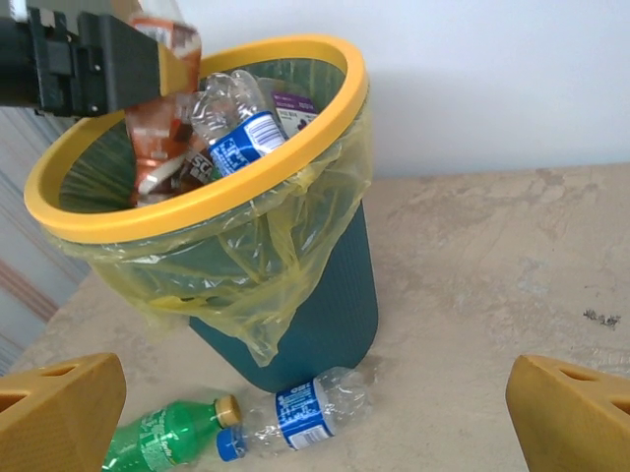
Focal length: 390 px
Prompt: Scanning the photo from its left edge to its right, does the centre come before or after the green bottle seen at (169, 437)? Answer in JSON.
Response: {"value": "after"}

Prompt: Relative to the gripper, which way, right or left in the camera view, is the cap seen at (230, 442)'s sideways misalignment? Answer in JSON.
Response: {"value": "left"}

